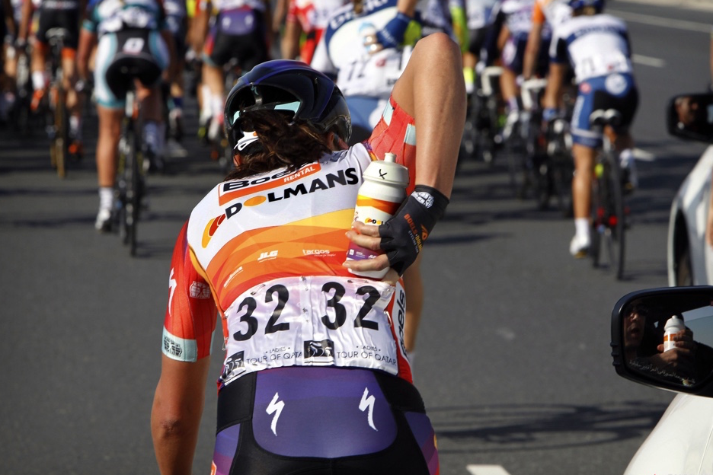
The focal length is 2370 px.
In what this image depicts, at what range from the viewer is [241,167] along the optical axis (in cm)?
558

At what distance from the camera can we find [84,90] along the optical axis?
29.5 m

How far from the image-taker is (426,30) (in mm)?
17438

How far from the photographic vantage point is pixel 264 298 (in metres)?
5.00

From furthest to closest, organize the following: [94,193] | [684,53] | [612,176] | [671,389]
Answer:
[684,53] → [94,193] → [612,176] → [671,389]

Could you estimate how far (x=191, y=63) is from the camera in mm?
35449

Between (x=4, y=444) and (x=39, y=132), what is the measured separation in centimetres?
2200

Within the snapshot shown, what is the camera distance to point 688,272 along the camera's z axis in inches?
472

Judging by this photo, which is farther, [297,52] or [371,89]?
[297,52]

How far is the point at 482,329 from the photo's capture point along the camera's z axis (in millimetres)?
15294

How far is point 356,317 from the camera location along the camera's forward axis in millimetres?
4937

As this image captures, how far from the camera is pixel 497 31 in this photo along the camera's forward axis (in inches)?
1121

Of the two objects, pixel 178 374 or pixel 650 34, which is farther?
pixel 650 34

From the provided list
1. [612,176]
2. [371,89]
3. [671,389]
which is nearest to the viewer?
[671,389]

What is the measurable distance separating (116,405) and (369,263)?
7522 mm

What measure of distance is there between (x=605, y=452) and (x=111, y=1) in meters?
10.2

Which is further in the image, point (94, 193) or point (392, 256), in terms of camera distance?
point (94, 193)

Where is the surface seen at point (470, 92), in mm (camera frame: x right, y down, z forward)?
(1295, -1650, 26905)

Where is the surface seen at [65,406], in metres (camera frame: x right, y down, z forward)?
(-1.52, 0.89, 12.38)

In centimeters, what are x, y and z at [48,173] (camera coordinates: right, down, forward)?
(-350, -73, 2687)

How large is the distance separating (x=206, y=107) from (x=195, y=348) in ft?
77.8

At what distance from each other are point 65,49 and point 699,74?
18169mm

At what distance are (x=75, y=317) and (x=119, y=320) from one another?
32 centimetres
